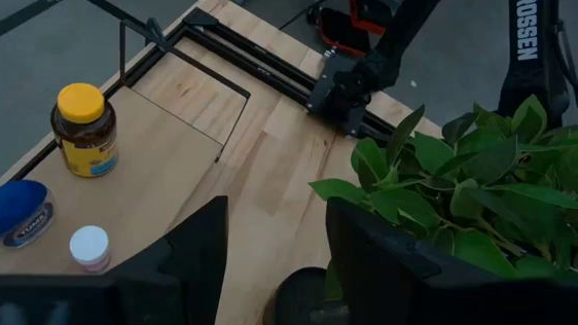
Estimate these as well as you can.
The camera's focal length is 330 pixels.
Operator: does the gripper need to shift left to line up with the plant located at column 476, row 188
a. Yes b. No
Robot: b
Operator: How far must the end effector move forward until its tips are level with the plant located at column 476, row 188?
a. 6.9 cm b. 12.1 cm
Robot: a
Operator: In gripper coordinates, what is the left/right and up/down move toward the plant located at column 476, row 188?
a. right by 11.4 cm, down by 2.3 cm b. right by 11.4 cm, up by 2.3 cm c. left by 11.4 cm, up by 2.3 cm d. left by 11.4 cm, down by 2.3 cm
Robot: a
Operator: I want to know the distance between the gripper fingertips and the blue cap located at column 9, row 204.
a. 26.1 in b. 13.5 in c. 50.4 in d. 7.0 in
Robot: b
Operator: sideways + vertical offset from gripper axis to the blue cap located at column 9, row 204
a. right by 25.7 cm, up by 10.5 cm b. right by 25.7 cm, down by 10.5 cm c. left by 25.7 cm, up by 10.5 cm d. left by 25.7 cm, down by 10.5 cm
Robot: d
